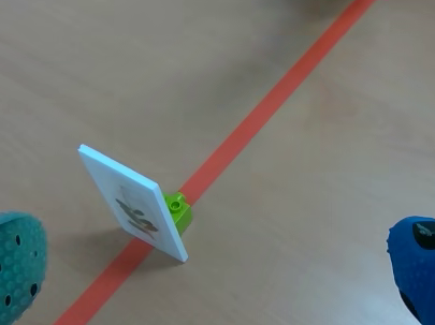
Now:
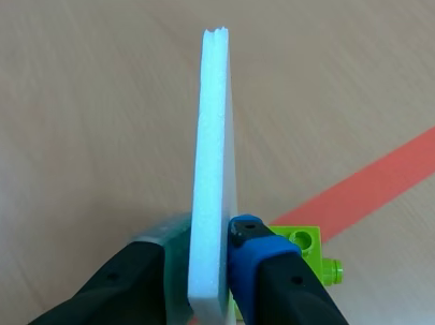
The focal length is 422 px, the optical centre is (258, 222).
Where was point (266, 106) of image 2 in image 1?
[157, 140]
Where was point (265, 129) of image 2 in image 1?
[160, 151]
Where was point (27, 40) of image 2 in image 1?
[19, 154]
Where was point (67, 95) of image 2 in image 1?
[52, 173]
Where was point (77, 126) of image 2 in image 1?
[63, 185]
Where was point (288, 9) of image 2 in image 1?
[153, 86]
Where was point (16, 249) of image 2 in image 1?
[56, 251]
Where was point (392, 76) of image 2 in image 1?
[219, 100]
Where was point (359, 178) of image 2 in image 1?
[215, 157]
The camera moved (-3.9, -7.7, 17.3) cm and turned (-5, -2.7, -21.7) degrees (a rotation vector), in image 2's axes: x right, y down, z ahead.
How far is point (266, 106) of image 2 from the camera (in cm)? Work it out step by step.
Same point in image 1: (157, 140)
Lens distortion: small
Without the rotation = (157, 140) rotated by (5, 2.7, 21.7) degrees = (220, 74)
Disparity in x = 220 - 266 = -46 px
Pixels from centre = 220 - 258 = -38 px
Depth = (focal length * move right - pixels from centre * move ahead) / disparity = (422 * (-3.9) - (-38) * 17.3) / (-46) = (-1645.8 - (-657.4)) / (-46) = -988.4 / (-46) = 21.5 cm
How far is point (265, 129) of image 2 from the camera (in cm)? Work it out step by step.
Same point in image 1: (160, 151)
Lens distortion: small
Without the rotation = (160, 151) rotated by (5, 2.7, 21.7) degrees = (219, 86)
Disparity in x = 219 - 265 = -46 px
Pixels from centre = 219 - 258 = -39 px
Depth = (focal length * move right - pixels from centre * move ahead) / disparity = (422 * (-3.9) - (-39) * 17.3) / (-46) = (-1645.8 - (-674.7)) / (-46) = -971.1 / (-46) = 21.1 cm
